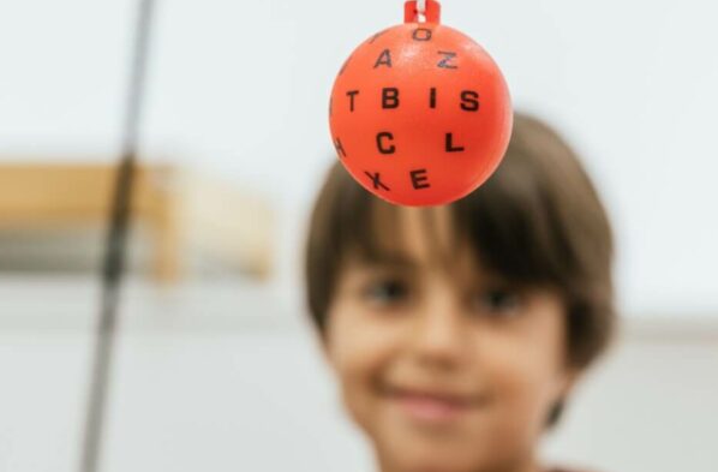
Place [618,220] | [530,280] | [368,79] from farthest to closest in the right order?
[618,220], [530,280], [368,79]

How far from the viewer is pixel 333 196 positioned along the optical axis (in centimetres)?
80

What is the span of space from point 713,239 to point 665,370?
0.41m

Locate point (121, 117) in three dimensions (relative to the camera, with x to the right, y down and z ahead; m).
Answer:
(-0.31, -0.15, 1.78)

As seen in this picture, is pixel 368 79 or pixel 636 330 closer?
pixel 368 79

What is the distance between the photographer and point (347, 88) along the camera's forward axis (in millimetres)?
418

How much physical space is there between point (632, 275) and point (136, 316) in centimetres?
62

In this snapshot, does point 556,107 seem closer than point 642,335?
No

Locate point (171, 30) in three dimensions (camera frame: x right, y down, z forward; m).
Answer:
(-0.24, -0.26, 1.77)

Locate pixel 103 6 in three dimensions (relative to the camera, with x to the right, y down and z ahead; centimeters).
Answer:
(-33, -30, 180)

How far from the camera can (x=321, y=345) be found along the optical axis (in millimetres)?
906

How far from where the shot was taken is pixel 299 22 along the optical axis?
1734 millimetres

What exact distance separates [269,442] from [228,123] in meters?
0.59

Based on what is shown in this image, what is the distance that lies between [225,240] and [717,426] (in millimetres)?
579

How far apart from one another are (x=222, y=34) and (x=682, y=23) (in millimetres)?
577

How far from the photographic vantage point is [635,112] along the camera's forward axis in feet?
5.37

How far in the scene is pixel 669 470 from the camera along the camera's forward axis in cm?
122

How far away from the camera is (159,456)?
50.4 inches

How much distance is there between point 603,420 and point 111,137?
819mm

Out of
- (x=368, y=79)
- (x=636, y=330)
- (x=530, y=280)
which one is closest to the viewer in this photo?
(x=368, y=79)

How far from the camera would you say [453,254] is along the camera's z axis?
74cm

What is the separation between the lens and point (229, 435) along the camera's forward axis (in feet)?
4.15

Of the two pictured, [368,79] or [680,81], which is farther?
[680,81]
